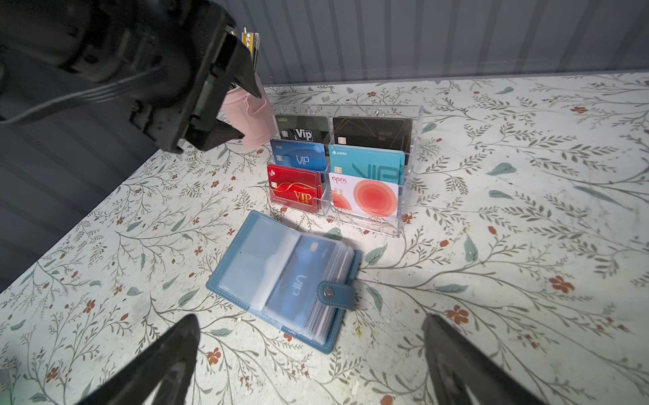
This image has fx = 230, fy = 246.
(1) Tell me how much farther the gripper must advance to line up with the red card at pixel (296, 184).
Solution: Around 9.2 inches
(2) how much further forward from the gripper tips to the blue credit card at pixel (296, 154)
Solution: Around 9.9 inches
(3) Exercise: find the lateral displacement from the fingertips to the red card at pixel (296, 184).
Solution: Left by 0.8 inches
(4) Sideways distance, fingertips to the blue credit card at pixel (296, 154)?
Solution: Left by 0.8 inches
